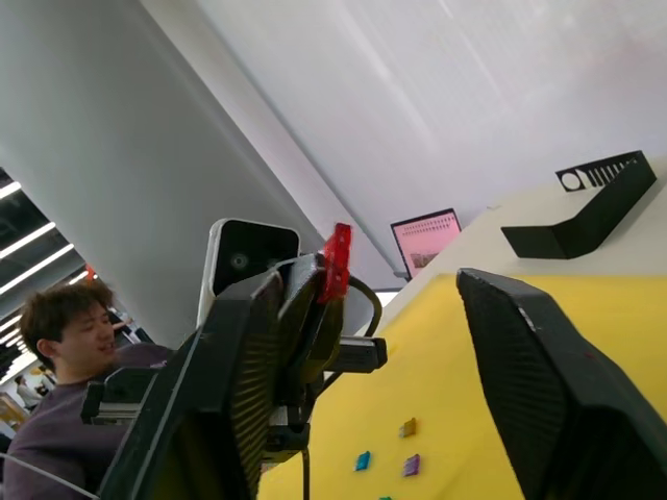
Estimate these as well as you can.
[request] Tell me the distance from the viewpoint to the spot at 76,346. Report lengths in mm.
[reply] Approx. 912 mm.
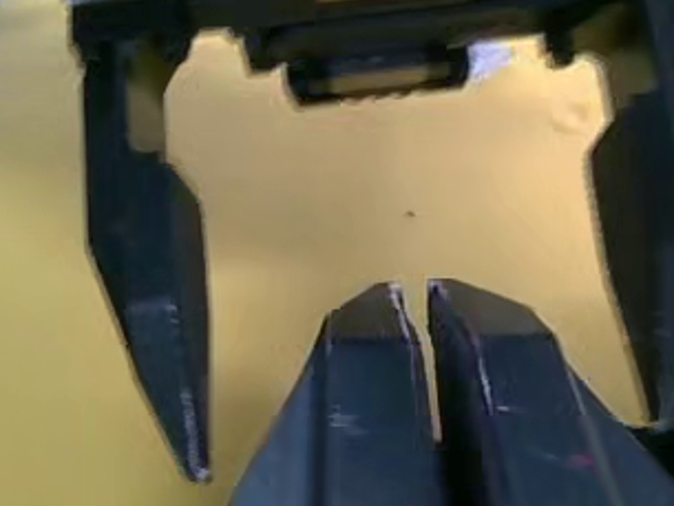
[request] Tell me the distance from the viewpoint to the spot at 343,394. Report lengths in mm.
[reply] Approx. 72 mm.
